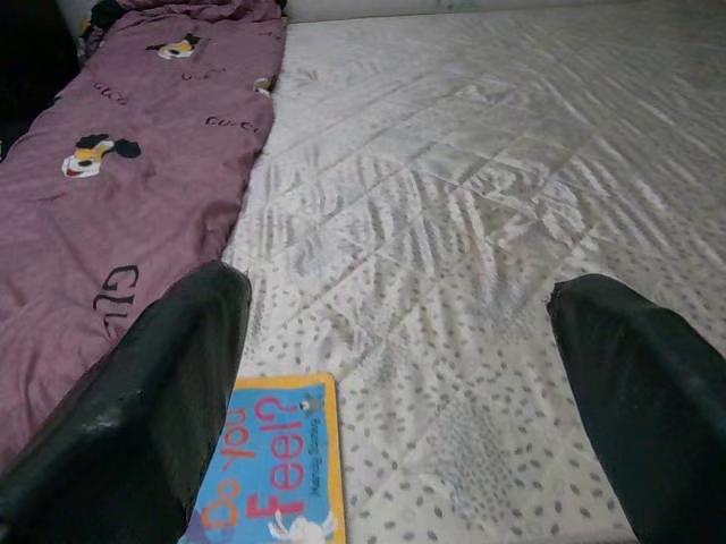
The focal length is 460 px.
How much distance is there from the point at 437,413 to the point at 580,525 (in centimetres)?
13.9

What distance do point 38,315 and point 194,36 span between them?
3.033 feet

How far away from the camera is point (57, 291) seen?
50.9 cm

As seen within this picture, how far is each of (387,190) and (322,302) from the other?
233mm

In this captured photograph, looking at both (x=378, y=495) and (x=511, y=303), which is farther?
(x=511, y=303)

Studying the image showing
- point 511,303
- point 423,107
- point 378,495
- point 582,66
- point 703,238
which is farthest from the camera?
point 582,66

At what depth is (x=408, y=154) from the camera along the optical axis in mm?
765

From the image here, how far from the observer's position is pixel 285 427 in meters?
0.419

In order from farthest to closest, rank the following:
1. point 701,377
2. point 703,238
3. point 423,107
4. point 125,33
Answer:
1. point 125,33
2. point 423,107
3. point 703,238
4. point 701,377

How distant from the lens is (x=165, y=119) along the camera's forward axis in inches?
32.89

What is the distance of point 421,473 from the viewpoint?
393 mm

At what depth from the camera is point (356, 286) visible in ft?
1.817

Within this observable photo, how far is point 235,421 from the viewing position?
42.2 centimetres

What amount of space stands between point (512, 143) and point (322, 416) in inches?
22.51

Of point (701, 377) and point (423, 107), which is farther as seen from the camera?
point (423, 107)

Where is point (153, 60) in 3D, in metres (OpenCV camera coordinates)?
(-0.474, -0.465, 1.035)

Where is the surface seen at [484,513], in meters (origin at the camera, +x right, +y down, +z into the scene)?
(0.096, 0.196, 0.367)

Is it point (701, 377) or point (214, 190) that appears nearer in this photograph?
point (701, 377)

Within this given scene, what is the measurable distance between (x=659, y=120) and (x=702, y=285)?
0.430m

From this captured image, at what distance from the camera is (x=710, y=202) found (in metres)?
0.643

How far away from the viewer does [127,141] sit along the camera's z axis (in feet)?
2.590

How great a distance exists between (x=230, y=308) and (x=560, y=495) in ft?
1.262

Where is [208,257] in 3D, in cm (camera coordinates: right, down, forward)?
(-18.9, -1.2, 55.7)
